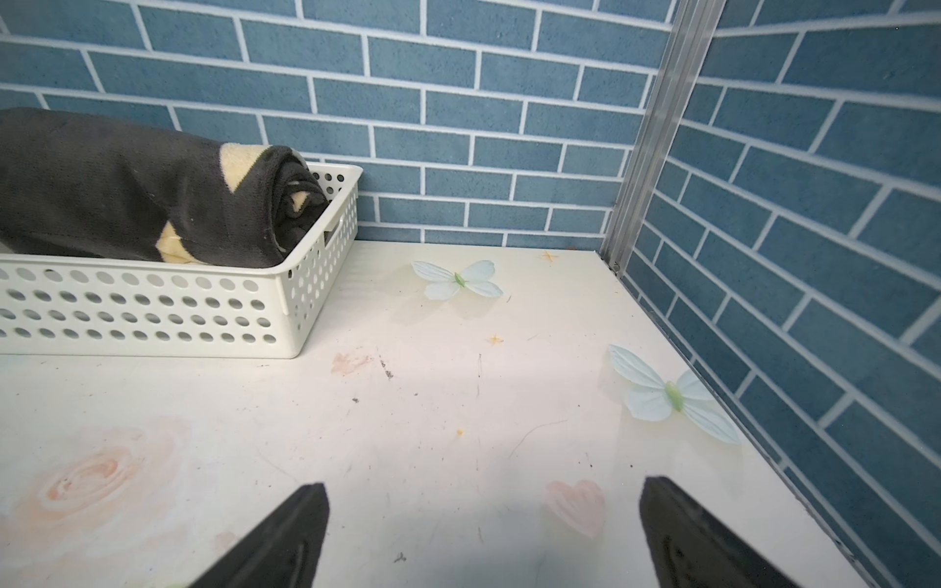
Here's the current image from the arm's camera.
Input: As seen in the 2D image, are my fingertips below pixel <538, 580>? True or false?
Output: False
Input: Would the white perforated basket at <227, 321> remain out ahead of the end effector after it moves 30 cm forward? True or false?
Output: False
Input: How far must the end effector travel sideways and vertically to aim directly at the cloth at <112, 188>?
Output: Left: 32.6 cm / up: 4.0 cm
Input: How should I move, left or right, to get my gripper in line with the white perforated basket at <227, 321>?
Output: Left
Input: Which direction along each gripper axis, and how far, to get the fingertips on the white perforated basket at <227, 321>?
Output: Left: 18.8 cm / down: 3.7 cm / forward: 15.3 cm
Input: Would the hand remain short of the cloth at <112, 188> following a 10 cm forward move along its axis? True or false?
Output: True
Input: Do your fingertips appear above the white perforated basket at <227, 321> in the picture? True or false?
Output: False
